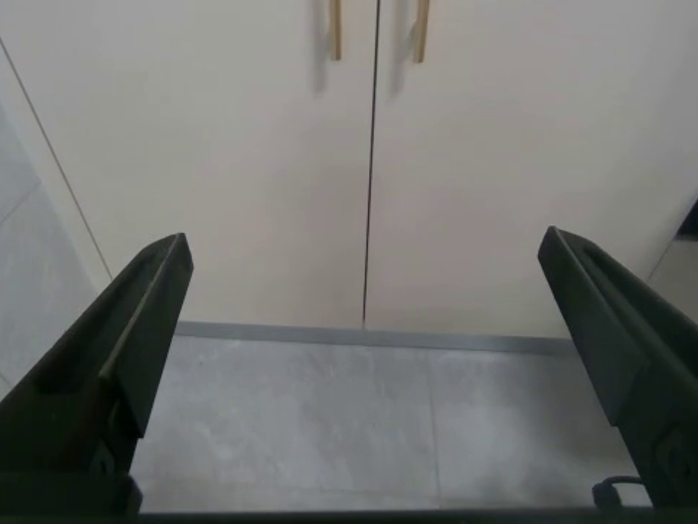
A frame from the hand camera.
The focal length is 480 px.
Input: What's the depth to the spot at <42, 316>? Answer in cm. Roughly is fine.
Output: 62 cm.
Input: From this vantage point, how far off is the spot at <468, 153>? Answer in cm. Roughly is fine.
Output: 56 cm.
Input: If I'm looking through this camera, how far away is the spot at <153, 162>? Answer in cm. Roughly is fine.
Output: 57 cm.
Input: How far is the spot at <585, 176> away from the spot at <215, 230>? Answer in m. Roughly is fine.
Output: 0.47 m.
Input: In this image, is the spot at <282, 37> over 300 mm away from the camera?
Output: Yes.
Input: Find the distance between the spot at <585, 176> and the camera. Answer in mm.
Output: 575 mm.
